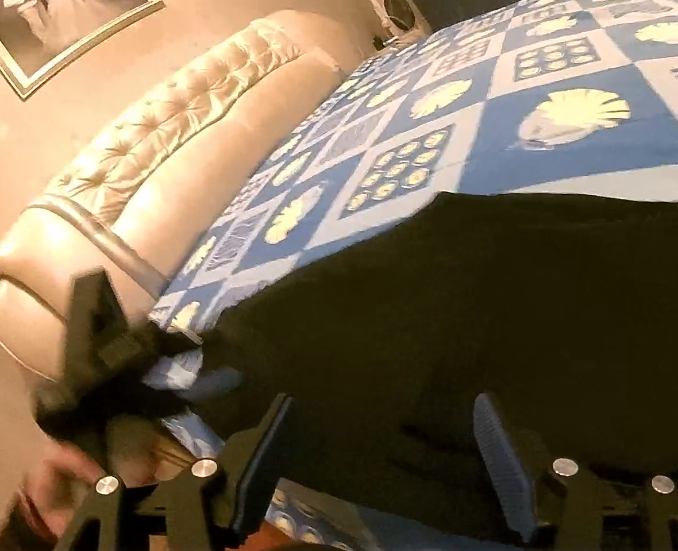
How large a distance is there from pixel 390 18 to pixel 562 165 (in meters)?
2.62

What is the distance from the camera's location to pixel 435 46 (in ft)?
3.45

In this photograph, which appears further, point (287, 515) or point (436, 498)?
point (287, 515)

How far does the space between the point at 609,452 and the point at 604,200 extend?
0.527 ft

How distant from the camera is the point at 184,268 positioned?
0.95 metres

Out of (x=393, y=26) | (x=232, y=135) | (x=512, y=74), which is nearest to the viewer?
(x=512, y=74)

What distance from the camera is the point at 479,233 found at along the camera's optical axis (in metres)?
0.23

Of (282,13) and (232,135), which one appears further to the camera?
(282,13)

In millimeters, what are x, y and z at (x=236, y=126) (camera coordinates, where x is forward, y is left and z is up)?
(1195, 391, 552)

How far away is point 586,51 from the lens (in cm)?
36.1

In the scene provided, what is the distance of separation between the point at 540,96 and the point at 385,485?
1.475 feet

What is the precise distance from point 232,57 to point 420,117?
1.18m

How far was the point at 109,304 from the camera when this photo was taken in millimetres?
236

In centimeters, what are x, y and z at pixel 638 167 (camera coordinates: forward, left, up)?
(18.5, -21.8, 8.9)

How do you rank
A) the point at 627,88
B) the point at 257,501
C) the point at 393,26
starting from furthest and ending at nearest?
1. the point at 393,26
2. the point at 627,88
3. the point at 257,501

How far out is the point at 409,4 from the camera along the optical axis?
220.3cm

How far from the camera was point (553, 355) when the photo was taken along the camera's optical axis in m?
0.14

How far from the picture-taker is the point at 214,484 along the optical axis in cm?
6.8

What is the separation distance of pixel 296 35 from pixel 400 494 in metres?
1.85

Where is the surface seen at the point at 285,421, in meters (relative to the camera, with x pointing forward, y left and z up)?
(0.098, 0.017, -0.043)

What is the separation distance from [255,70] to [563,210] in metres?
1.50

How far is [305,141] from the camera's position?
1.06 metres
